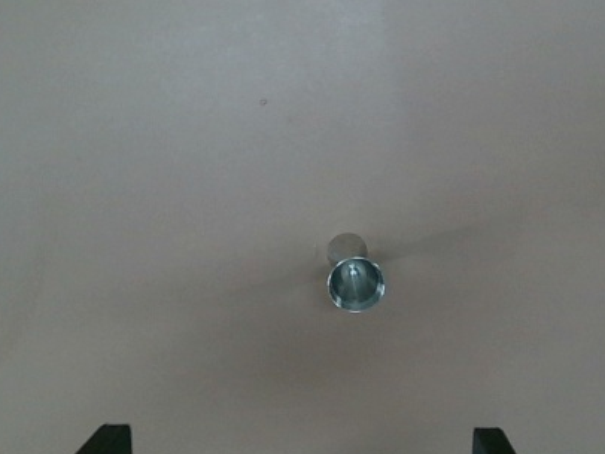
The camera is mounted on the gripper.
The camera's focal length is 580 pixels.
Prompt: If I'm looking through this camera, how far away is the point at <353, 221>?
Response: 0.585 m.

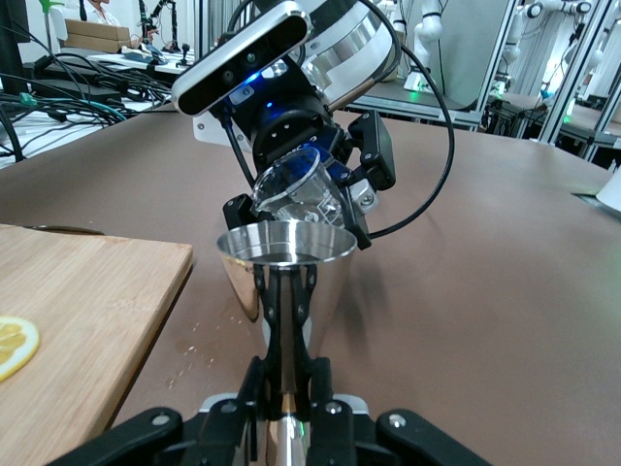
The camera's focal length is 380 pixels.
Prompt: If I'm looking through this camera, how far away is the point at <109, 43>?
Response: 2.160 m.

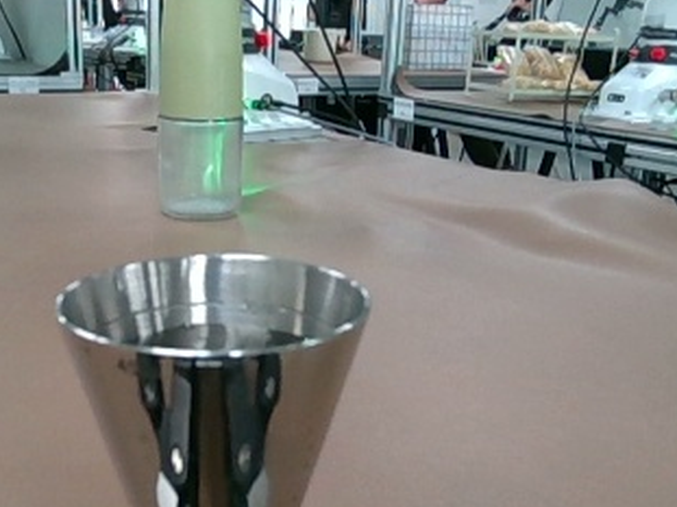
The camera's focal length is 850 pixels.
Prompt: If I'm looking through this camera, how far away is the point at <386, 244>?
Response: 0.655 m.

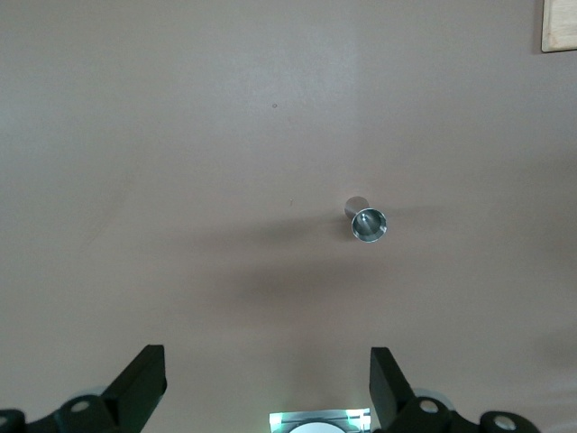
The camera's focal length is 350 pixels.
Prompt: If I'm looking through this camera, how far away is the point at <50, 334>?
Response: 0.641 m.

